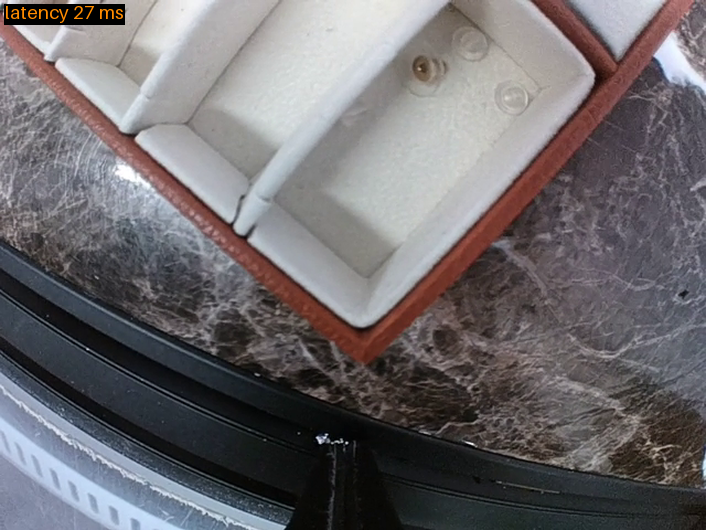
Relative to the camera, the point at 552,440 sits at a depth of 8.8 centimetres.
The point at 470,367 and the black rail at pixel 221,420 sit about 6.7 centimetres from each other.
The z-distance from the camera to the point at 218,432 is 9.6 centimetres.
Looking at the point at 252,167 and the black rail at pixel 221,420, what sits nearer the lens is the point at 252,167.
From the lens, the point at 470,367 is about 8.2 centimetres away.
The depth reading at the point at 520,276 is 7.5 centimetres.
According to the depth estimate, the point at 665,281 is 7.1 centimetres from the camera.
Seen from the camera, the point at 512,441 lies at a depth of 8.9 centimetres.
